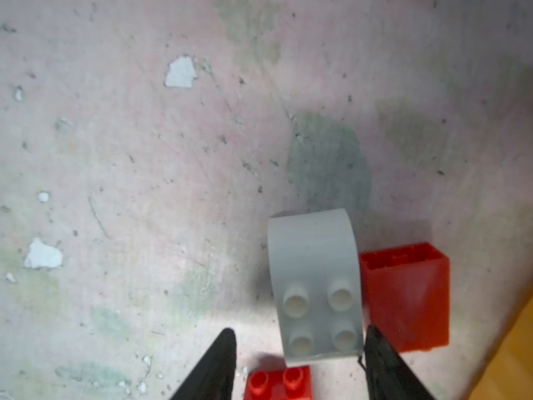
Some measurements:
Which way, right or left, should the view swing so the shot moves off the red lego at (x=405, y=297) and onto the white lego at (x=314, y=287)? Return JSON.
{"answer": "left"}
Would a rightward swipe starting at the white lego at (x=314, y=287), as seen by the camera, head toward the red lego at (x=405, y=297)? Return JSON.
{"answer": "yes"}
